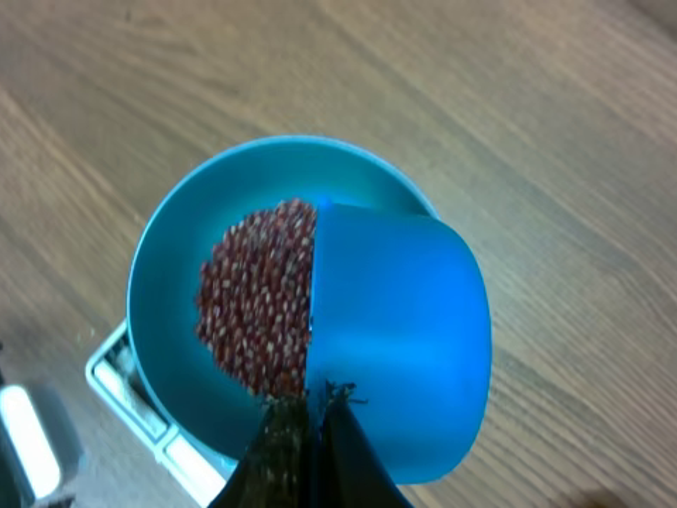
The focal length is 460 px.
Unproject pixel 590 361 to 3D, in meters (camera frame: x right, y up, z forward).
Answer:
(0.176, -0.076, 0.326)

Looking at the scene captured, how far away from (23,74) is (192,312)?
0.25 meters

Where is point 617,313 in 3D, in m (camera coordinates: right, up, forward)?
(0.197, -0.042, 0.329)

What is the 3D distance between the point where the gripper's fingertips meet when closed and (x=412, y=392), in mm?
22

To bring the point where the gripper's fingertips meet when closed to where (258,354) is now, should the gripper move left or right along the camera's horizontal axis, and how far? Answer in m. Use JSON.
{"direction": "left", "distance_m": 0.044}

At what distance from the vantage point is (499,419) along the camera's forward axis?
321 mm

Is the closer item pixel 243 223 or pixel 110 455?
pixel 243 223

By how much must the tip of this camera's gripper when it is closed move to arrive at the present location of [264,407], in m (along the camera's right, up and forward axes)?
(-0.041, -0.057, 0.176)

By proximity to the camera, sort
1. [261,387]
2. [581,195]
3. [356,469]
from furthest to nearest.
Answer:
1. [581,195]
2. [261,387]
3. [356,469]

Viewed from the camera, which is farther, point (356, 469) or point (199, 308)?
point (199, 308)

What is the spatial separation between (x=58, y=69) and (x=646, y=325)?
478 millimetres

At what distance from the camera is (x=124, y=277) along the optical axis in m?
0.33

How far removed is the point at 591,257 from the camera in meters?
0.33

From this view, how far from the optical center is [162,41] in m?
0.35

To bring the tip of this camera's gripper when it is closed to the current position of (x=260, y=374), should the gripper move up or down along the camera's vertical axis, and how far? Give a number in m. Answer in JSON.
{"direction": "down", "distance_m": 0.038}

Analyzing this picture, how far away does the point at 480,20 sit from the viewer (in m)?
0.35

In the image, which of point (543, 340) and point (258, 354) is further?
point (543, 340)

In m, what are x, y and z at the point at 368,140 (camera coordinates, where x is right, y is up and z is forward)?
(0.022, 0.085, 0.342)

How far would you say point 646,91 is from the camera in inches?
13.70

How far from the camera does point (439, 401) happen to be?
10.4cm

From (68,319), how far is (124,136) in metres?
0.14

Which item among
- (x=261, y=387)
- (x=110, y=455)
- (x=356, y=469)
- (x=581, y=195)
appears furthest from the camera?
(x=581, y=195)

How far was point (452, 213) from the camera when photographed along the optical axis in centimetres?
33.6

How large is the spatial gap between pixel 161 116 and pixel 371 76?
163 mm

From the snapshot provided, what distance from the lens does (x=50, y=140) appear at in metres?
0.34

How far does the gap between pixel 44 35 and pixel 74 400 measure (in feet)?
0.93
